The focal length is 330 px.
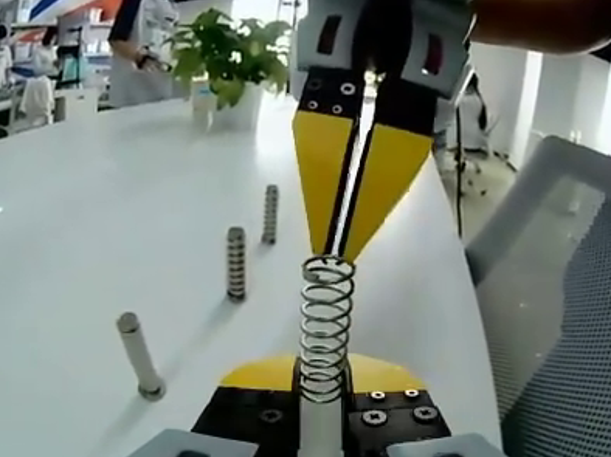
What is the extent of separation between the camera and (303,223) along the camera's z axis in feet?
1.218

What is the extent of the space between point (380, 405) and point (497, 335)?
23.4 cm

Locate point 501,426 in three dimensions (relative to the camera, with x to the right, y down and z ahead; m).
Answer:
(0.132, 0.143, 0.167)

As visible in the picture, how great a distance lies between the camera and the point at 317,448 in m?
0.141

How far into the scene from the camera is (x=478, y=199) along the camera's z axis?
2.980m

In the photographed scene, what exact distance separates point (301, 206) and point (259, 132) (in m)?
0.467

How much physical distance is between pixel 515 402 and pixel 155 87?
64.01 inches

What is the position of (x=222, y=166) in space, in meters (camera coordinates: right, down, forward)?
(-0.140, -0.102, 0.531)

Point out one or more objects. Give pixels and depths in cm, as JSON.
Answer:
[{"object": "spring", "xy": [324, 322], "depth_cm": 10.0}]

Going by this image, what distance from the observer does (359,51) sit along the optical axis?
12.2 centimetres

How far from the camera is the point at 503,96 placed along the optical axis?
154.89 inches

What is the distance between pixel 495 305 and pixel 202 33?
33.05 inches

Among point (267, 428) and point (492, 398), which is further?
point (492, 398)

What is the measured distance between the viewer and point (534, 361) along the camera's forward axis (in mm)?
186

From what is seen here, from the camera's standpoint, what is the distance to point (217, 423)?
68mm

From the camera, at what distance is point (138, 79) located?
4.174ft

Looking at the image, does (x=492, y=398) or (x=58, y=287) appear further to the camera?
(x=58, y=287)

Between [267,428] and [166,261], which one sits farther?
[166,261]
